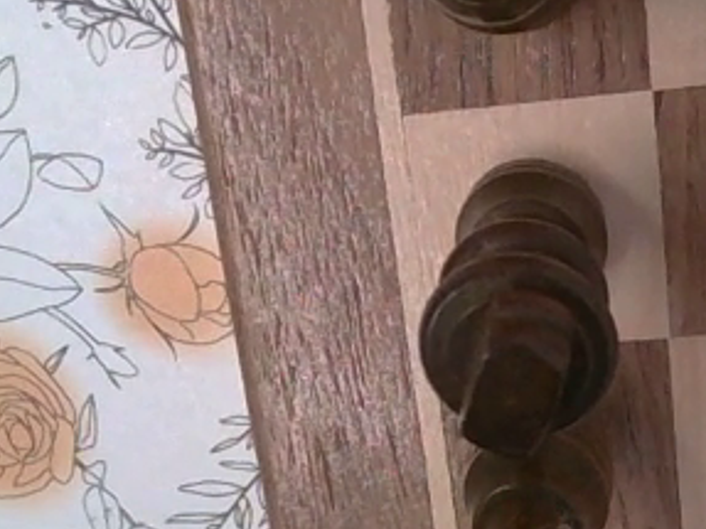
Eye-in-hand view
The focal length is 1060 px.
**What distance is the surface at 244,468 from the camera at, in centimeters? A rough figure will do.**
about 17 centimeters

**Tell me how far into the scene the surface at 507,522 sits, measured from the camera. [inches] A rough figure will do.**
about 4 inches

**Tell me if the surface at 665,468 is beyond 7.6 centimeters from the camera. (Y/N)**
Y

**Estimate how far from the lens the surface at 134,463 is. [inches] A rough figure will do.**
about 7 inches

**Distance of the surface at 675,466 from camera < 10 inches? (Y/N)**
Y

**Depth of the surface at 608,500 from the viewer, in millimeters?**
about 125 millimeters

